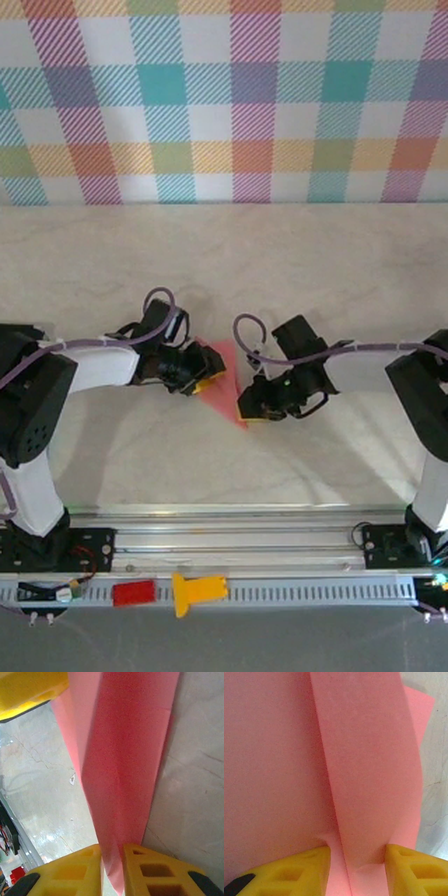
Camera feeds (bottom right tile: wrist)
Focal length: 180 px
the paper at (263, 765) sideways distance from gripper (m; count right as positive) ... -0.029
